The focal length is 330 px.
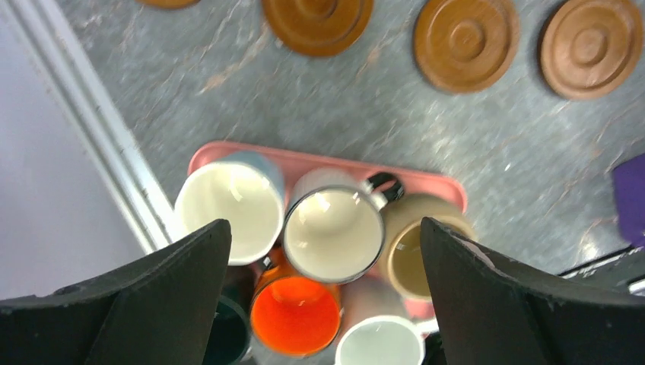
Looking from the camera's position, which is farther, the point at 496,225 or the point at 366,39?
the point at 496,225

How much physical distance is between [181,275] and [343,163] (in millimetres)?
269

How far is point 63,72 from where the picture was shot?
338 millimetres

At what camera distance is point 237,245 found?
0.893 feet

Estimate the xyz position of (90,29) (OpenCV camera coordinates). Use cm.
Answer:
(-23.3, -15.2, 32.0)

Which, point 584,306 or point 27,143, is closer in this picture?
point 584,306

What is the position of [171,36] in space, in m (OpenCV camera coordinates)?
(-0.156, -0.147, 0.326)

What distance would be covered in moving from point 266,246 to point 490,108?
282 mm

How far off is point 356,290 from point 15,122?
1.221ft

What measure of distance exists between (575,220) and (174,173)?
0.475 metres

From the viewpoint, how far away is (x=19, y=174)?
292mm

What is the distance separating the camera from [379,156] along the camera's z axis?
366 mm

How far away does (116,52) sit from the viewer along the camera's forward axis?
12.84 inches

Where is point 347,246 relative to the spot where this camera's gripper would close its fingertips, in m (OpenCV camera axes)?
(0.020, 0.038, 0.148)

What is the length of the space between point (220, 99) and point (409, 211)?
222mm

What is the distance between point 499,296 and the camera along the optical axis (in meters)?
0.080

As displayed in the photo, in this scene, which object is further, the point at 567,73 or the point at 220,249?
the point at 567,73

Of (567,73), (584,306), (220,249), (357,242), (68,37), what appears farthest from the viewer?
(567,73)

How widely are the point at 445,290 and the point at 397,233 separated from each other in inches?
6.96

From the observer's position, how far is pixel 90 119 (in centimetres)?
35.7

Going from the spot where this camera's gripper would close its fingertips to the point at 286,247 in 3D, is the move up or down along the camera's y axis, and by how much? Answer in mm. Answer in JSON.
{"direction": "down", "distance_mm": 36}

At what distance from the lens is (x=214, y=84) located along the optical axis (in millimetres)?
339

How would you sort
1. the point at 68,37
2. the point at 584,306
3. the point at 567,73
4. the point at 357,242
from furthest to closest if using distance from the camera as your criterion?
1. the point at 567,73
2. the point at 68,37
3. the point at 357,242
4. the point at 584,306

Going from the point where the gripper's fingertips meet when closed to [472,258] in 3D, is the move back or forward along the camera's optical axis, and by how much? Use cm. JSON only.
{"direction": "back", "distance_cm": 5.4}

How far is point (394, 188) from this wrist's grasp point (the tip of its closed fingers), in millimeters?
154

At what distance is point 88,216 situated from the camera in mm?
355

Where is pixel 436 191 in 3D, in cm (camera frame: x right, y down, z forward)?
(12.4, 0.9, 37.4)
